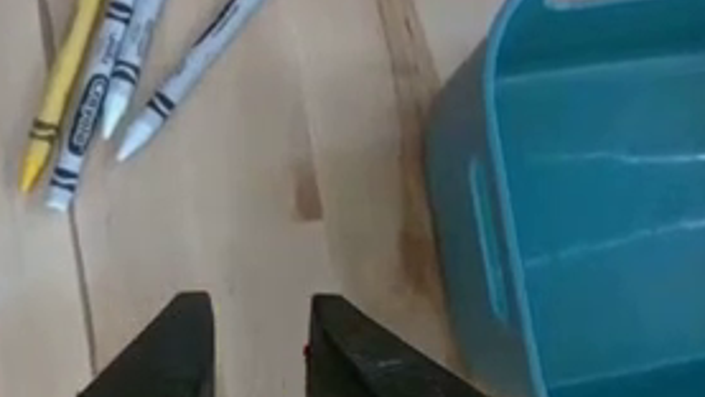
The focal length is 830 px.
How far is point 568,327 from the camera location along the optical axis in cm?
31.3

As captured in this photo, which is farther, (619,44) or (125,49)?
(619,44)

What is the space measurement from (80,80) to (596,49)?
182 millimetres

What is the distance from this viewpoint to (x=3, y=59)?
26.8cm

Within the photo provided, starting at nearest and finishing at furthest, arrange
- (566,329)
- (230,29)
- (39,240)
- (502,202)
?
(502,202)
(39,240)
(230,29)
(566,329)

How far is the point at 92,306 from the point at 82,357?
0.057ft

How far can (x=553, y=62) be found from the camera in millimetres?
314

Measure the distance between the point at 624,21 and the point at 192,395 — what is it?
25.2 cm

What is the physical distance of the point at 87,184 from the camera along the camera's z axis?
0.27 m

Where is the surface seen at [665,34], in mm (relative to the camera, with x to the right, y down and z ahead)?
(107, -58, 316)

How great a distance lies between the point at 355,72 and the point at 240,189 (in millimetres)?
60

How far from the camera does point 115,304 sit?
27.2cm

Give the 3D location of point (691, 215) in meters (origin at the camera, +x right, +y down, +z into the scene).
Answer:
(0.122, 0.006, 0.334)

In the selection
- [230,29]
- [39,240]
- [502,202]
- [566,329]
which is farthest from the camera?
[566,329]

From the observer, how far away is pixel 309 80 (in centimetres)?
29.9

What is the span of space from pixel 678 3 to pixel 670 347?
122 millimetres

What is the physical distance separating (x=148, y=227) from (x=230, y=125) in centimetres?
4.6

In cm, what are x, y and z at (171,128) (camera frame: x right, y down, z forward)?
(-6.3, -2.4, 28.3)

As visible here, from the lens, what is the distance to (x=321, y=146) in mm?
298

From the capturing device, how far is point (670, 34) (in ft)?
1.04

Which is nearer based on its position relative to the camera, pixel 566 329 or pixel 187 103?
pixel 187 103

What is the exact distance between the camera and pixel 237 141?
0.949 feet
